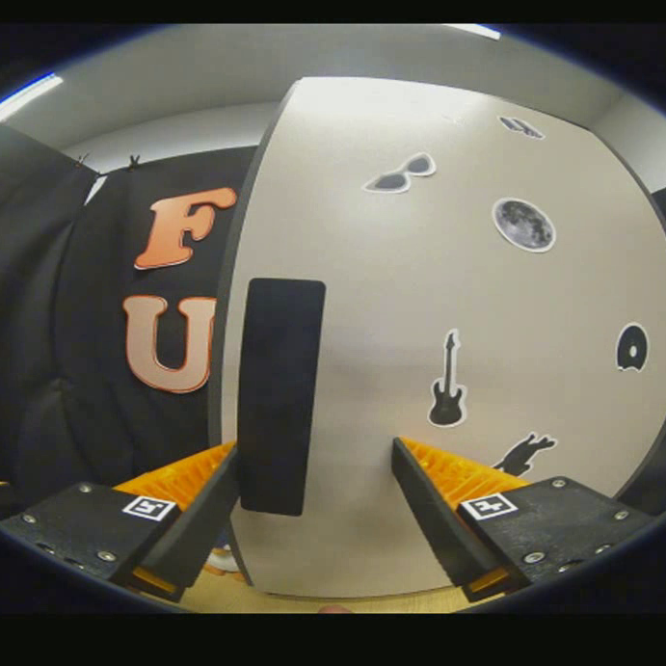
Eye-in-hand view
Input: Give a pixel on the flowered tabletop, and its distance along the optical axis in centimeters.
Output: The camera can't see the flowered tabletop from here.
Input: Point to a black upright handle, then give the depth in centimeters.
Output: (279, 396), 12.4 cm
